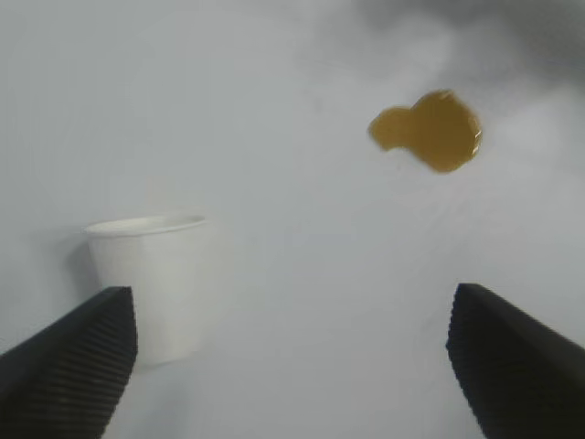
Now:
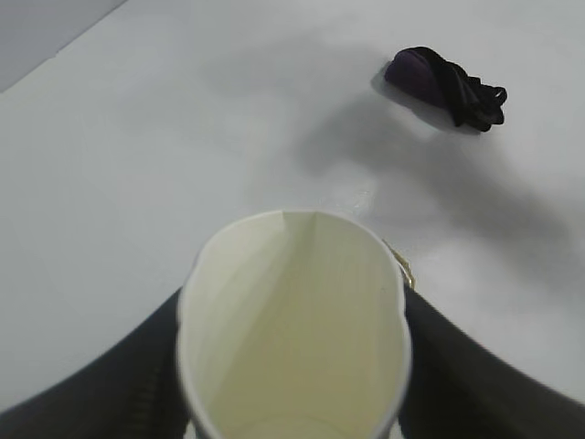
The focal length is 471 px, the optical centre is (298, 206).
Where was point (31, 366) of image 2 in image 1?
[98, 195]
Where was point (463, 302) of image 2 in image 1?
[535, 134]
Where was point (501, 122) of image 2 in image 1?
out of view
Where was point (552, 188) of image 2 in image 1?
out of view
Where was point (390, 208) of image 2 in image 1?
[457, 25]
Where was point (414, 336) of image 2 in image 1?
on the gripper
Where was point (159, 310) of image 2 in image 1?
on the gripper
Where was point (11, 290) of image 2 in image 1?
[69, 128]
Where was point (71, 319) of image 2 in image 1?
[125, 155]
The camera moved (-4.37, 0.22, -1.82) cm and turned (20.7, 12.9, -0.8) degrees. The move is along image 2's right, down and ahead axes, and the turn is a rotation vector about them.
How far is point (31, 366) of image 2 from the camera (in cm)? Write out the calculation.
Same point in image 1: (98, 195)
Lens distortion: small
With the camera's turn undone = (98, 195) rotated by (-20.7, -12.9, 0.8) degrees = (-64, 379)
Disparity in x = -64 - 31 = -95 px
Pixels from centre = -64 - 298 = -362 px
Depth = (focal length * move right - pixels from centre * move ahead) / disparity = (471 * (-4.37) - (-362) * (-1.82)) / (-95) = (-2058.27 - 658.84) / (-95) = -2717.11 / (-95) = 28.6 cm
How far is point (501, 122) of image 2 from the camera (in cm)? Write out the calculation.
Same point in image 1: out of view, so can't triangulate
Estimated depth: about 41.7 cm
